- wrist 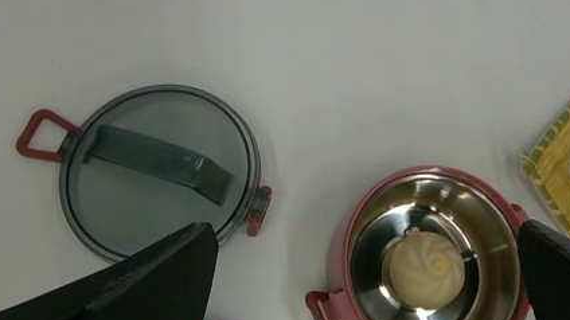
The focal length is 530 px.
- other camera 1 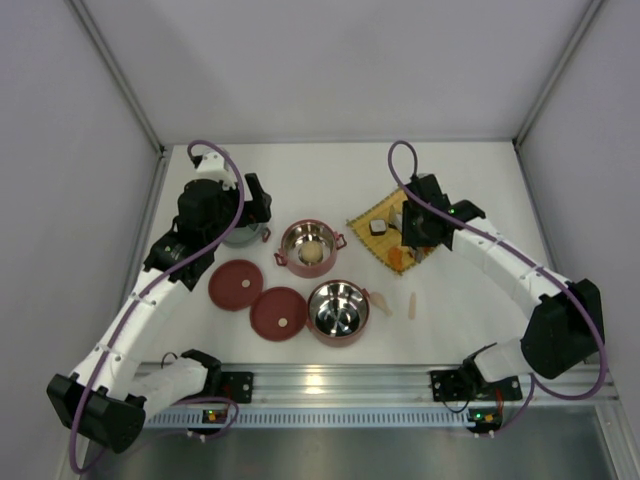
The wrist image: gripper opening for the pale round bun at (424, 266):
6.0 cm
